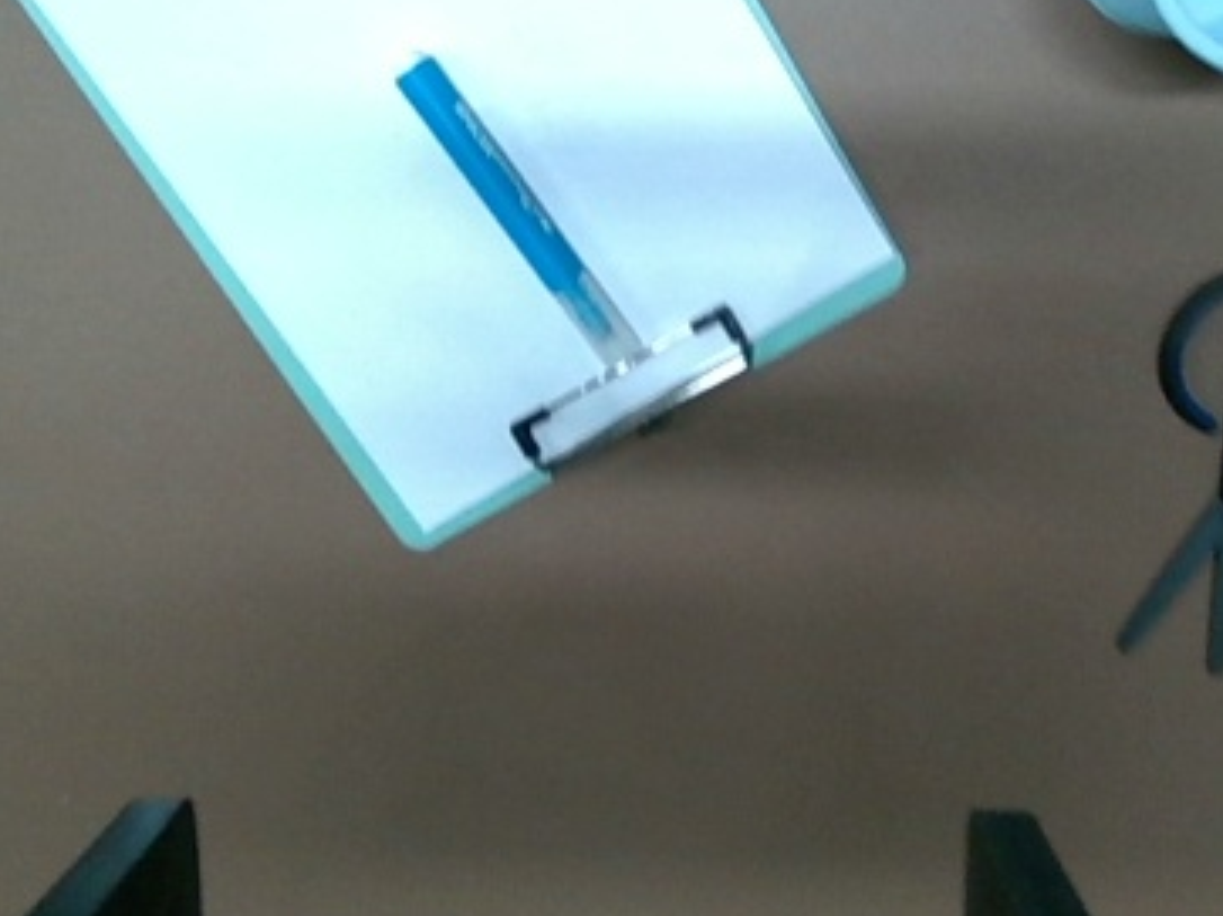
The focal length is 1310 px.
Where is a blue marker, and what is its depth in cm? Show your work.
Position in the image: (437, 99)
Endpoints: (413, 68), (630, 362)
Apparent size = √((630 − 413)² + (362 − 68)²) = 365 px
Physical size ≈ 13.0 cm
Depth = focal length × physical size / apparent size = 1310 × 13.0 / 365 = 46.7 cm
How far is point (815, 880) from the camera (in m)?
0.556
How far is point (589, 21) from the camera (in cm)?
45.2
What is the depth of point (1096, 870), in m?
0.549
